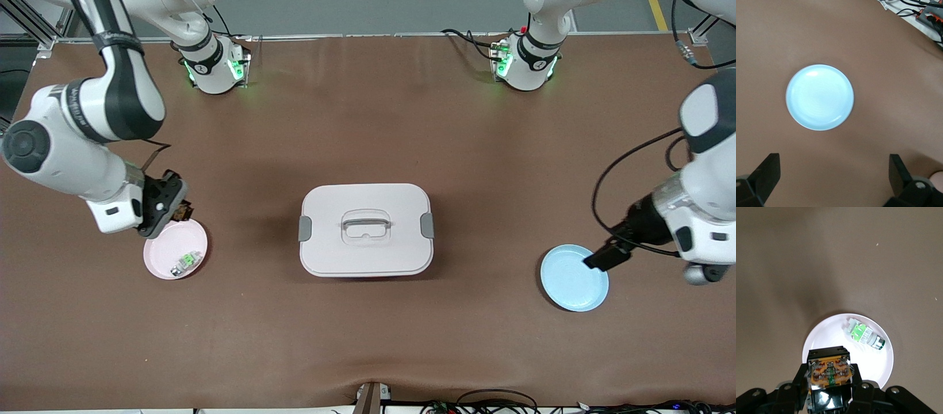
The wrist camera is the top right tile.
How much space is there between your fingertips and the blue plate near (819, 97)? Use a full sentence.
=> The distance from the fingertips to the blue plate near (819, 97) is 0.375 metres.
